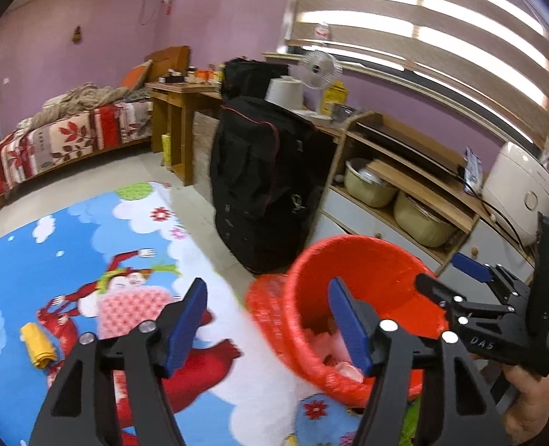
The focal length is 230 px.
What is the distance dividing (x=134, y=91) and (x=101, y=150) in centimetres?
100.3

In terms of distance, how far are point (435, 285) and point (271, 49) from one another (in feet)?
4.765

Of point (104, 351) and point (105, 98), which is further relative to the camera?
point (105, 98)

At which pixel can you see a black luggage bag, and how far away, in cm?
(266,182), 78.2 cm

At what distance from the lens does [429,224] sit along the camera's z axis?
542 millimetres

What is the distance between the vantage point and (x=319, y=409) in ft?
0.562

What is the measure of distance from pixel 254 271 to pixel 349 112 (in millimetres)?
792

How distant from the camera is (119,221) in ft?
1.091

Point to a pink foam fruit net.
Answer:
(134, 311)

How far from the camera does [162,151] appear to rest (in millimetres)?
1980

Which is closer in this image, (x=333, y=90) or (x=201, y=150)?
(x=333, y=90)

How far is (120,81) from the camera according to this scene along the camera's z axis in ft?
7.300

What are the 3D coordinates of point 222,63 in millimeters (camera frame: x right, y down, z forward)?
(-393, -1231, 1395)

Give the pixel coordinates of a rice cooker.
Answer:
(523,193)

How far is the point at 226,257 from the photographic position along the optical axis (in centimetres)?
113.2

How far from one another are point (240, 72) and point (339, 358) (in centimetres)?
107.9

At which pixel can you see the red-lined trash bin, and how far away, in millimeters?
(361, 278), 385 millimeters

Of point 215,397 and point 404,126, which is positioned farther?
point 404,126

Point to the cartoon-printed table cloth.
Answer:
(31,259)

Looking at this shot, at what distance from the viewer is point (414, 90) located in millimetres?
644

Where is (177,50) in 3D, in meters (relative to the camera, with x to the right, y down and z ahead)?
(-0.944, -1.705, 1.592)

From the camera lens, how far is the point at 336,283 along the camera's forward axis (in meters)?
0.109
